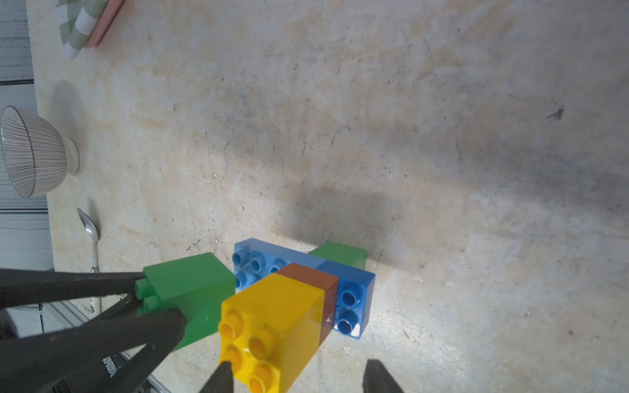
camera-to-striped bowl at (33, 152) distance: 34 centimetres
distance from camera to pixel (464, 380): 17 centimetres
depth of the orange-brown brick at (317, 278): 13 centimetres
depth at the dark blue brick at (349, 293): 14 centimetres
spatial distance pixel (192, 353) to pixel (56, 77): 46 centimetres
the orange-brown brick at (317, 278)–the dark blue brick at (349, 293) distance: 2 centimetres
